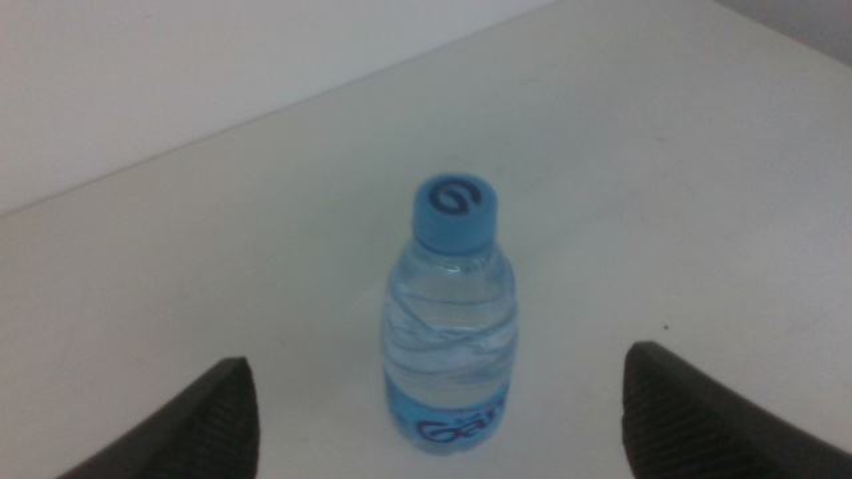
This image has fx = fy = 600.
Where is the bottle vertically relative to where my hand is pointing, in the wrist camera image (cm)? Format: JSON Positive means up. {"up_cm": -9.1}
Estimate the camera's range to the bottle. Answer in cm. Format: JSON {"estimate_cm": 26.8}
